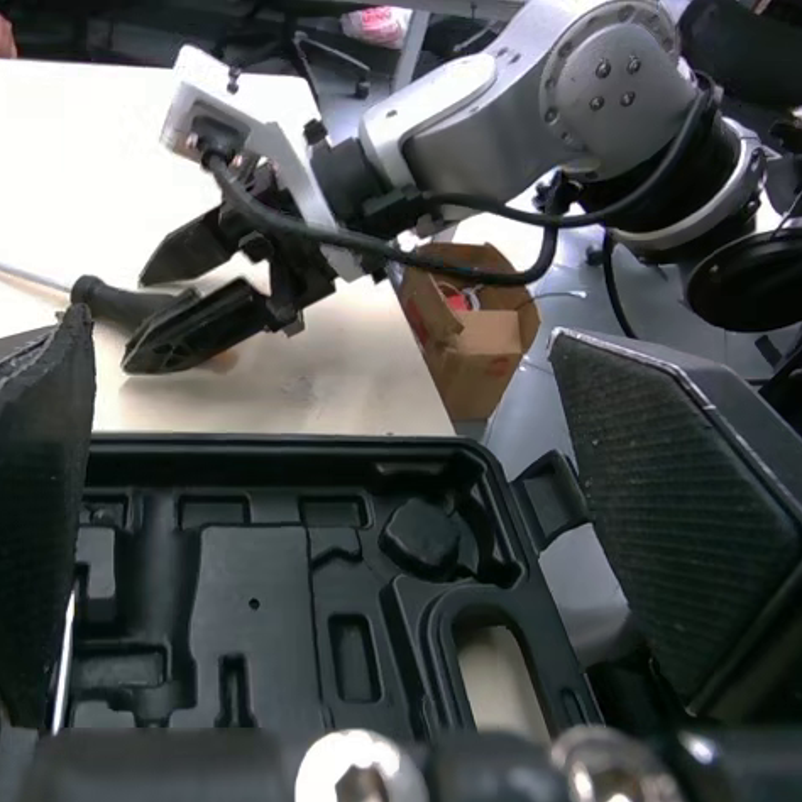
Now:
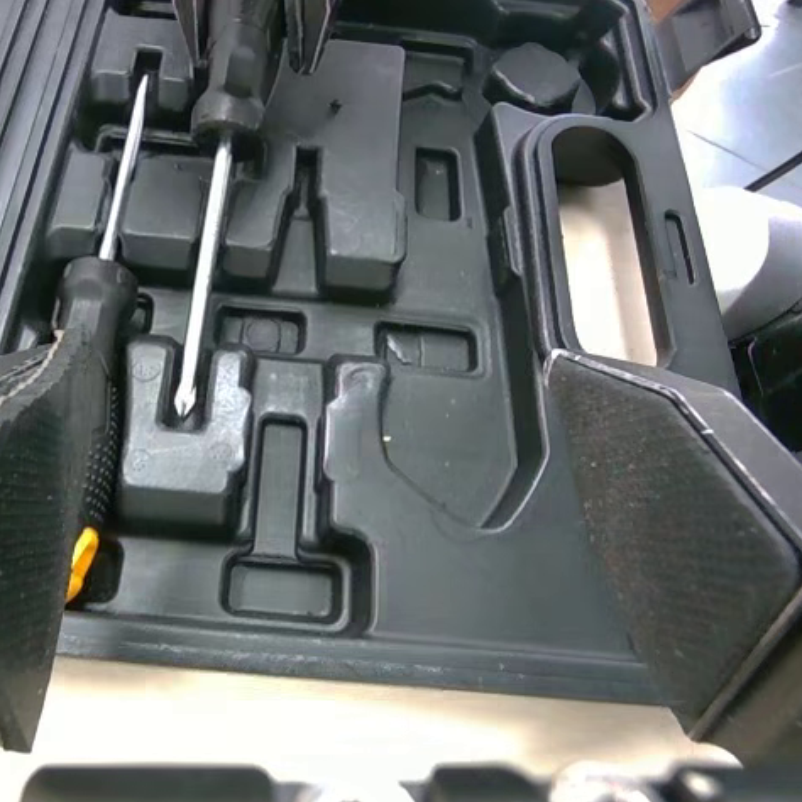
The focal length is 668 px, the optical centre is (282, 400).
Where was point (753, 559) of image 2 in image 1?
on the gripper
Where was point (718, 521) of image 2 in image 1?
on the gripper
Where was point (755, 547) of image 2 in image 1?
on the gripper
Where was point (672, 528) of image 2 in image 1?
on the gripper
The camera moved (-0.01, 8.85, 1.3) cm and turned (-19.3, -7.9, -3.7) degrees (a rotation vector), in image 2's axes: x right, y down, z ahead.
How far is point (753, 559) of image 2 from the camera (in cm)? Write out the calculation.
In image 1: it moves with the camera, so can't triangulate
Depth by eye ≈ 6.0 cm
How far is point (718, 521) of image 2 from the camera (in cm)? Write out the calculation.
In image 1: it moves with the camera, so can't triangulate
Depth by eye ≈ 6.5 cm
